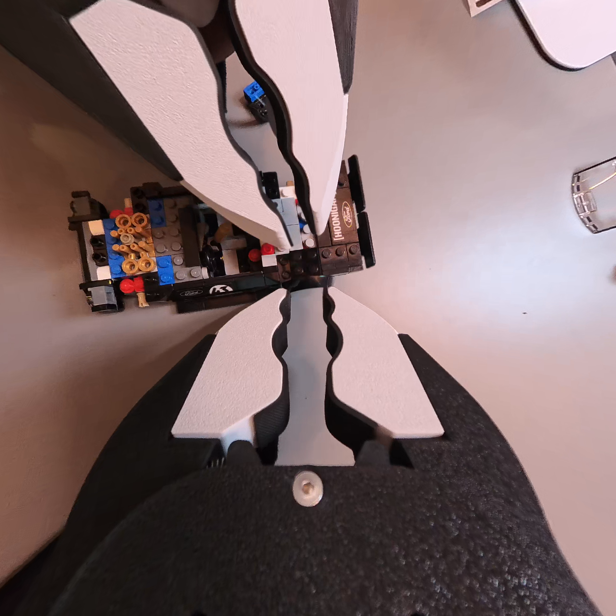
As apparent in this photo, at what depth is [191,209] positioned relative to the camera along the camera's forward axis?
5.62 inches

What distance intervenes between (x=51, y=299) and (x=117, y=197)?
7.4 centimetres

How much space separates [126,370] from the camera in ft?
0.52

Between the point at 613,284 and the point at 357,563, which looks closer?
the point at 357,563

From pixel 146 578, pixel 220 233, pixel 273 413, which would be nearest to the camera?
pixel 146 578

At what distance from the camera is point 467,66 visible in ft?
0.62

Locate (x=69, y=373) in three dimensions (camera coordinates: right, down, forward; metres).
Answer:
(-0.144, 0.039, 0.156)

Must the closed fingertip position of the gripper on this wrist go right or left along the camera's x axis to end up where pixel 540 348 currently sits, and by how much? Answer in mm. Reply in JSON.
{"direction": "right", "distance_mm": 167}

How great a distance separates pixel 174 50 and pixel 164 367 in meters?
0.15

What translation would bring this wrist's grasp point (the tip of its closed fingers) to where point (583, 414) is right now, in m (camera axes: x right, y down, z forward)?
(0.199, 0.085, 0.042)

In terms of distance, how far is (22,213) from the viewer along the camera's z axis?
0.515ft

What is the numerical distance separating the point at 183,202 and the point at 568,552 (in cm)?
34.2

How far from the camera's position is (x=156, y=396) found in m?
0.07

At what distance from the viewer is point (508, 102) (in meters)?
0.19

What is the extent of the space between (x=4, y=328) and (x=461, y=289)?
0.954 ft

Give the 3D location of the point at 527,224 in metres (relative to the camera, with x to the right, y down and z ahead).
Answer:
(0.160, -0.061, 0.189)

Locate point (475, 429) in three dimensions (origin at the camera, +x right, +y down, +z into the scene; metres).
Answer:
(0.041, 0.030, 0.064)

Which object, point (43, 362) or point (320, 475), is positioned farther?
point (43, 362)

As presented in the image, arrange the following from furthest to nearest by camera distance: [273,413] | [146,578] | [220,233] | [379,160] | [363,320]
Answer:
[379,160] > [220,233] > [363,320] > [273,413] > [146,578]

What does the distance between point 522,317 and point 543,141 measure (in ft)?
0.43

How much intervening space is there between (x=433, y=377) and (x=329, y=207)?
84mm

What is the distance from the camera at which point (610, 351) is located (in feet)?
0.62

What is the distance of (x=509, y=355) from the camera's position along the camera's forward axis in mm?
183

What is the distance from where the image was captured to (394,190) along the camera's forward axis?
7.10 inches

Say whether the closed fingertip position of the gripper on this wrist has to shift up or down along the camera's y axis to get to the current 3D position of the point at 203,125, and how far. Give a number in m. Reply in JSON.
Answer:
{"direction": "up", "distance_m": 0.050}

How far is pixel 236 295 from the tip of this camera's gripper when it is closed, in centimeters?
4.8

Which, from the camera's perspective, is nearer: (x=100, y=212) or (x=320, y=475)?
(x=320, y=475)
